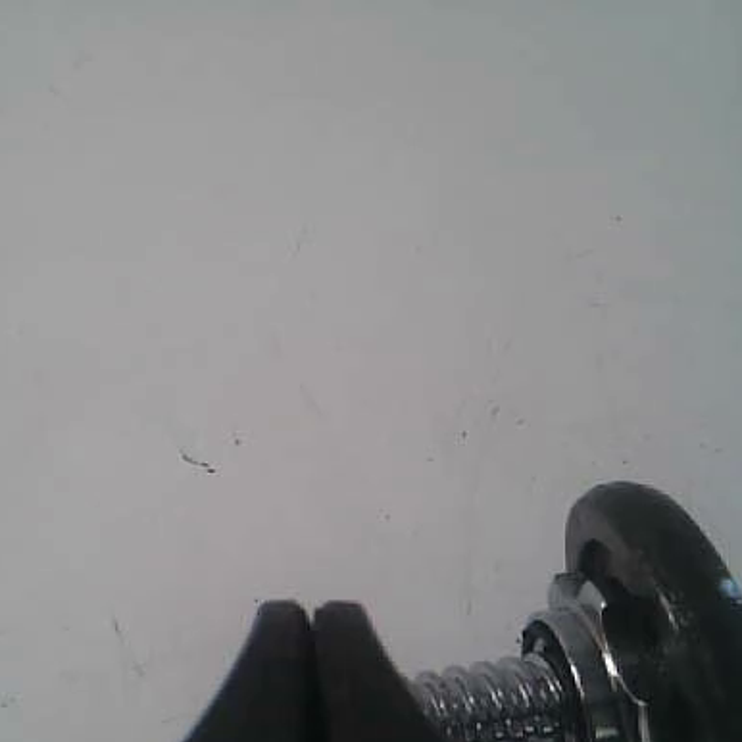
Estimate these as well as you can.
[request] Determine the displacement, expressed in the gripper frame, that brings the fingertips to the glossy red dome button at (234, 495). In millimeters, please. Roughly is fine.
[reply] no glossy red dome button in view
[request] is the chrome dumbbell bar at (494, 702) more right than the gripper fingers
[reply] yes
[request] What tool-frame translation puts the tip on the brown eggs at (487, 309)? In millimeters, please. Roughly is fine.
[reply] not in the image
